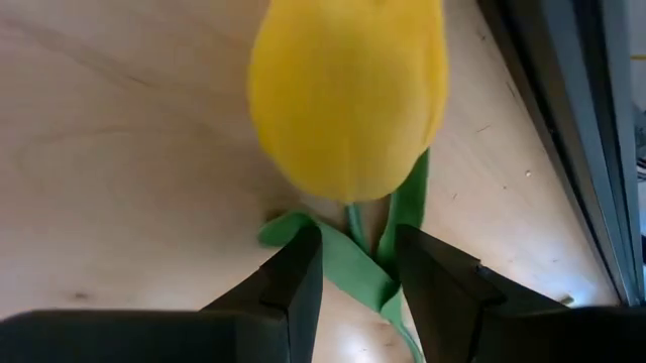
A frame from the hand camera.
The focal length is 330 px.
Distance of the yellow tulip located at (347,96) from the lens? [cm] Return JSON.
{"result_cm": 7}
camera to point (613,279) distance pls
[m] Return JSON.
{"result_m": 0.29}
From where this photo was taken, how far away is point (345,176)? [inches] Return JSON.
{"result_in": 3}
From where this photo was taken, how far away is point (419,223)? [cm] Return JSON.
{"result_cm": 12}
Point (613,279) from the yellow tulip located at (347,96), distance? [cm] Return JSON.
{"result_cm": 35}
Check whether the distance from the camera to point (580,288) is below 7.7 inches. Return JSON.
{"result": false}
